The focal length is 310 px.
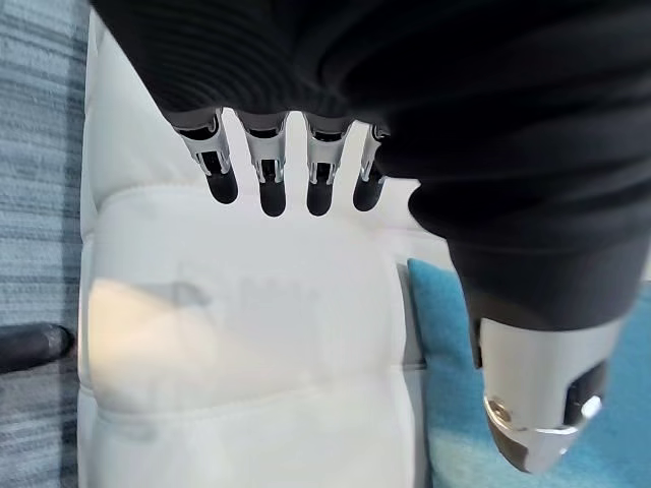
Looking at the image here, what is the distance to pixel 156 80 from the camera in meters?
0.074

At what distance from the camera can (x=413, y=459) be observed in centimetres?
33.9

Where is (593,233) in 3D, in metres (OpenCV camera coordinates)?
(0.041, -0.003, 0.049)

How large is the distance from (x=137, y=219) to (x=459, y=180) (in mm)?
259

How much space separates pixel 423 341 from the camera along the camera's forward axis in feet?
1.272

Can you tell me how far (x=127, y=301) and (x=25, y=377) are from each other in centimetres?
43.5

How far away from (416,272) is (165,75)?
36.2 cm

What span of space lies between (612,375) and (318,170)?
41.2 cm

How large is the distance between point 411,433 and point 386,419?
50 millimetres

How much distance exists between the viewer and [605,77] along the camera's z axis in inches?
1.57

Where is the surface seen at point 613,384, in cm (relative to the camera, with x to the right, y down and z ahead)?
(30.9, 14.5, 33.8)

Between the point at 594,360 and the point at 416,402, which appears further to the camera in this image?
the point at 416,402

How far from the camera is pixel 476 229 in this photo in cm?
5.7

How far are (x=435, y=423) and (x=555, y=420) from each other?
1.125 feet

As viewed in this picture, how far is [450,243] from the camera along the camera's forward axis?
0.066 meters

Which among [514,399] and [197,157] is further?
[197,157]

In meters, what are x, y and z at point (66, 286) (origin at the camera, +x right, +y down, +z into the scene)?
(-0.455, 0.055, 0.524)

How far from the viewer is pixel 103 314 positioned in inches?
9.25

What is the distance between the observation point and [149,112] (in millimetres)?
256

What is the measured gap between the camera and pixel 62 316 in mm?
516

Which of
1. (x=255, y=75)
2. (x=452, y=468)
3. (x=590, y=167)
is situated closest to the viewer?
(x=590, y=167)

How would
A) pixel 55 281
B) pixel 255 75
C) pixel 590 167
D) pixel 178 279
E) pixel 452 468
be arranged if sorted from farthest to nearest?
pixel 55 281 > pixel 452 468 > pixel 178 279 > pixel 255 75 > pixel 590 167
